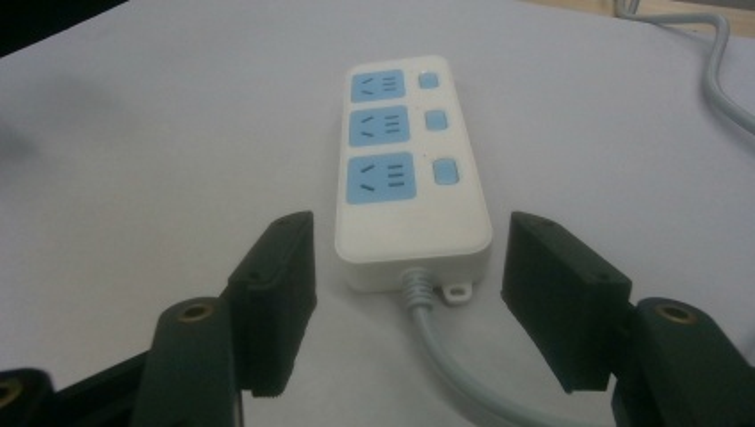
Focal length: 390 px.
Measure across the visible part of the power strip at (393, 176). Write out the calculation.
Real size ≈ 6.9 cm
Edge pixels: (341, 173), (478, 181)
Size in the image = √((478 − 341)² + (181 − 173)²) = 137 px
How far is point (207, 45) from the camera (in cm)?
38.9
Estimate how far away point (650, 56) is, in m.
0.288
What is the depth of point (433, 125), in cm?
21.8
